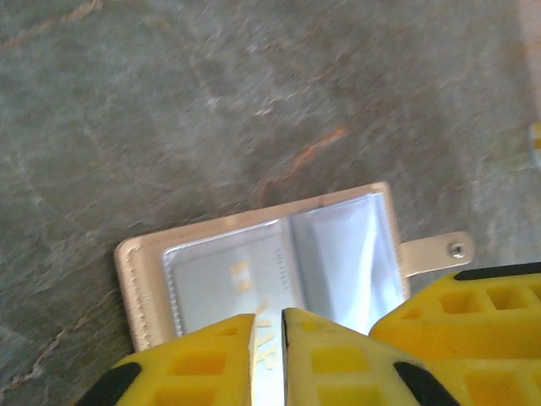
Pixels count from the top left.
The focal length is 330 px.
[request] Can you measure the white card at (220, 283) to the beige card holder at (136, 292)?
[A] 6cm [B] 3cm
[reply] B
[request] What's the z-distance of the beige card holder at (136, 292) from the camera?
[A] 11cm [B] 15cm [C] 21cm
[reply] A
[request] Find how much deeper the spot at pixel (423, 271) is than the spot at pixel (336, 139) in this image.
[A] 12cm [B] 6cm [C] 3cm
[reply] C
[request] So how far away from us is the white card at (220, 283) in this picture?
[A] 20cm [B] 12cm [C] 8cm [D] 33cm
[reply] B
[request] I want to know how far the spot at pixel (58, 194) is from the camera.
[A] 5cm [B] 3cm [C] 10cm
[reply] C
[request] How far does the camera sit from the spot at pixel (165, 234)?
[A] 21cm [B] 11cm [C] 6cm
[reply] B
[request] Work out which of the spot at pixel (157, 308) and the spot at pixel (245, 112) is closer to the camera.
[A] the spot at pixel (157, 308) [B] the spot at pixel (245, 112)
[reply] A
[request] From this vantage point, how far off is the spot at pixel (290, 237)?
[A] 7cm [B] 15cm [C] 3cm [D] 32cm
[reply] B
